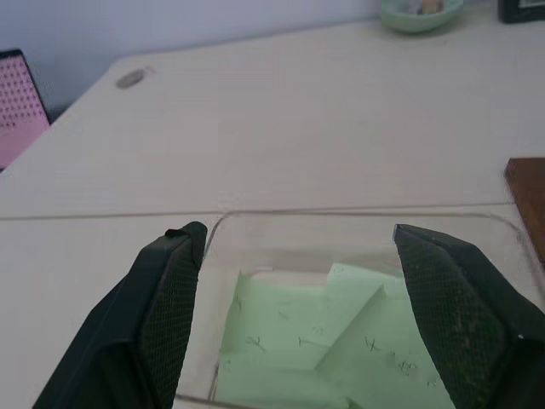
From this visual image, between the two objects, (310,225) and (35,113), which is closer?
(310,225)

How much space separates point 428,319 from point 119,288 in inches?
2.84

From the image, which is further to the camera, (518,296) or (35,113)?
(35,113)

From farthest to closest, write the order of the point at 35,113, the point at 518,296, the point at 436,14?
the point at 35,113, the point at 436,14, the point at 518,296

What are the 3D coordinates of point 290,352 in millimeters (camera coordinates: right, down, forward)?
(9, 78, 179)

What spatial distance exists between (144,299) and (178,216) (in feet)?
0.765

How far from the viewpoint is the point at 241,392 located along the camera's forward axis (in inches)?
6.62

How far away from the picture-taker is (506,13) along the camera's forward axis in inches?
16.27

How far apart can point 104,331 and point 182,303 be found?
24mm

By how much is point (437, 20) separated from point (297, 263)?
1.274 feet

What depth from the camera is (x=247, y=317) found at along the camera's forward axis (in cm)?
20.1

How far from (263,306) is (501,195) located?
0.182 m

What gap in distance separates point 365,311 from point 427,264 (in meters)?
0.110

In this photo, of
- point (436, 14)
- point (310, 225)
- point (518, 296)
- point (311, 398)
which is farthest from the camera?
point (436, 14)

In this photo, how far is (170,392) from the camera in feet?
0.235

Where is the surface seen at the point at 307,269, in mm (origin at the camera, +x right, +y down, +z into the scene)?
(23, 42, 222)

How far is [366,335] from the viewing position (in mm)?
173

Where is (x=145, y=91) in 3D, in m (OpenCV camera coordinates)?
(-0.204, -0.183, 0.526)

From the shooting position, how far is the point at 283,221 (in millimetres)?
259

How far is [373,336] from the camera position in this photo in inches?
6.74

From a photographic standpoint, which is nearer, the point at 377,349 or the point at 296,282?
the point at 377,349

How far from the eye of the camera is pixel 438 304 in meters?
0.077

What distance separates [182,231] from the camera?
3.72 inches
